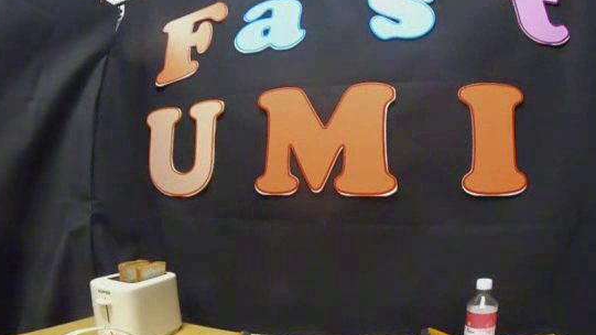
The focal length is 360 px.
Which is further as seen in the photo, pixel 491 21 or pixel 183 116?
pixel 183 116

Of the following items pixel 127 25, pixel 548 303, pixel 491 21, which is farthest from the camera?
pixel 127 25

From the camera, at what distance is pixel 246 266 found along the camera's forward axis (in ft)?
2.80

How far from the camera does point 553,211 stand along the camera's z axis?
642 mm

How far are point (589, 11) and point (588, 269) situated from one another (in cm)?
80.4

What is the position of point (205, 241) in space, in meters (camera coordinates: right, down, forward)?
(-0.245, 0.218, 0.904)

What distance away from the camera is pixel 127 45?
1154mm

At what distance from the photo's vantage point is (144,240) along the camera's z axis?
38.37 inches

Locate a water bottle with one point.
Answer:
(480, 316)

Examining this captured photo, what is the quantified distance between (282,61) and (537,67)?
65.4 centimetres

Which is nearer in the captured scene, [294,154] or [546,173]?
[546,173]

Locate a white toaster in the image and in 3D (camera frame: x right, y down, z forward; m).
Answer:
(137, 305), at (-0.310, 0.289, 0.584)

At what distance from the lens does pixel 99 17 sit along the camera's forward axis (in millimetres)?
1129

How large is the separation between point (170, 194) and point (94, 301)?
450mm

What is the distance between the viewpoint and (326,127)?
849mm

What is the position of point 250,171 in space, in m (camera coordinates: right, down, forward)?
(-0.118, 0.010, 0.894)

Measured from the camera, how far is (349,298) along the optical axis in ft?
2.49

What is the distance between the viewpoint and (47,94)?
928 millimetres

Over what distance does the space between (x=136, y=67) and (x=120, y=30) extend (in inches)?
10.88
